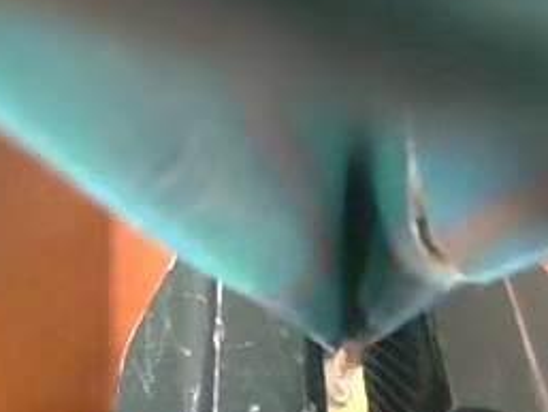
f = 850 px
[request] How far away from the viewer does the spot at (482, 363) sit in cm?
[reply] 6.0 cm
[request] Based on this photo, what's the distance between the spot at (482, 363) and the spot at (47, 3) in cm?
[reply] 3.9 cm
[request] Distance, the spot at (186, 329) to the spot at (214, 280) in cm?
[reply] 0.4 cm
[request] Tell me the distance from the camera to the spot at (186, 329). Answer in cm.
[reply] 6.2 cm
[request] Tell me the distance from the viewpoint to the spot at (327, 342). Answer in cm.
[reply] 6.5 cm
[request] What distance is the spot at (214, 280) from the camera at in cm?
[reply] 6.1 cm
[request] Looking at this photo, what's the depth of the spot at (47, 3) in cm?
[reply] 5.6 cm
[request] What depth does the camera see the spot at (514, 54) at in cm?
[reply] 5.6 cm
